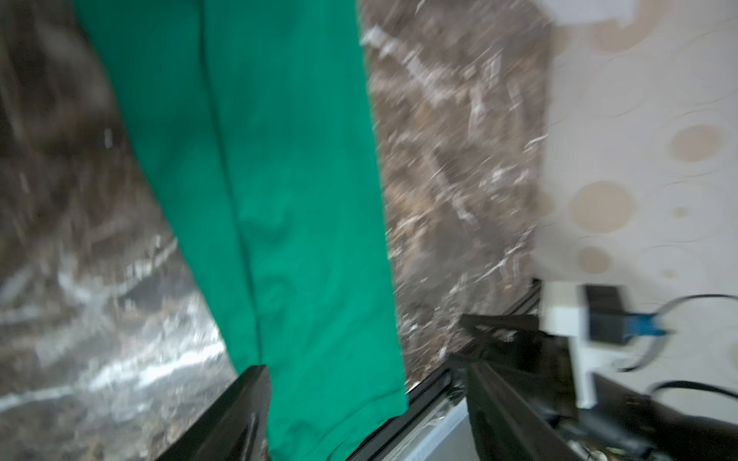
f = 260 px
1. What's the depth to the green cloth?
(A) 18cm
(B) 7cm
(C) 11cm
A
